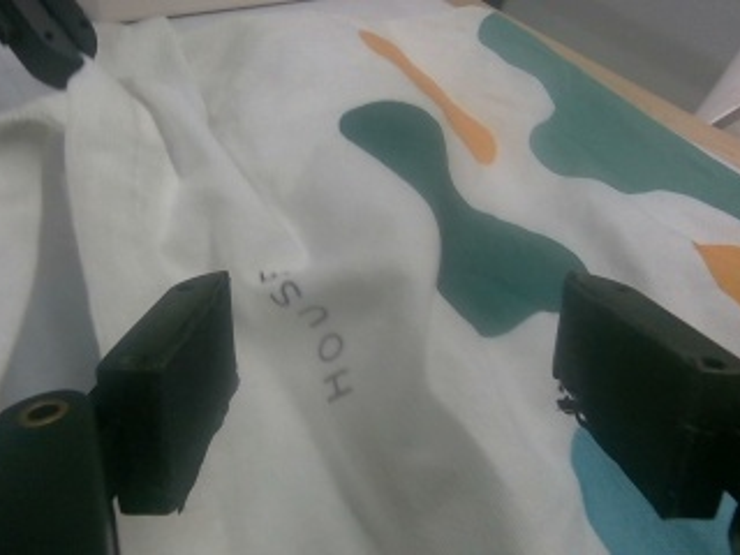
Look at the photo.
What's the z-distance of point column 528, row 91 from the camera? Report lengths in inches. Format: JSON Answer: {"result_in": 15.2}
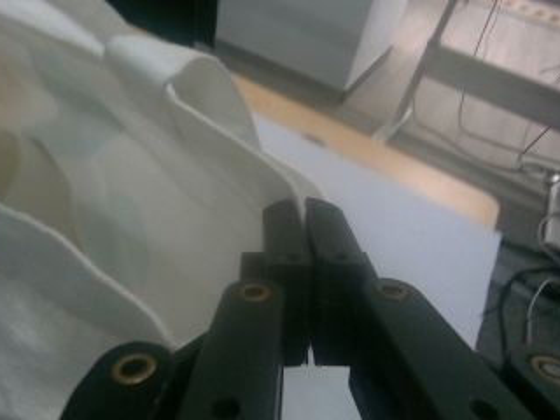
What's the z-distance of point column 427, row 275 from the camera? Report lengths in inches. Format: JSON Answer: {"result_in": 14.6}
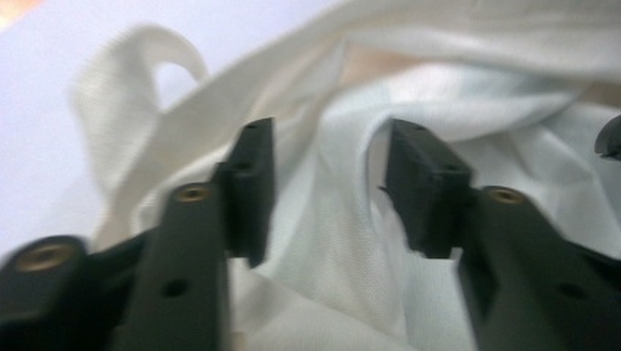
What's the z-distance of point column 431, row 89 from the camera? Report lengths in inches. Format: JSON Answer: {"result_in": 5.0}
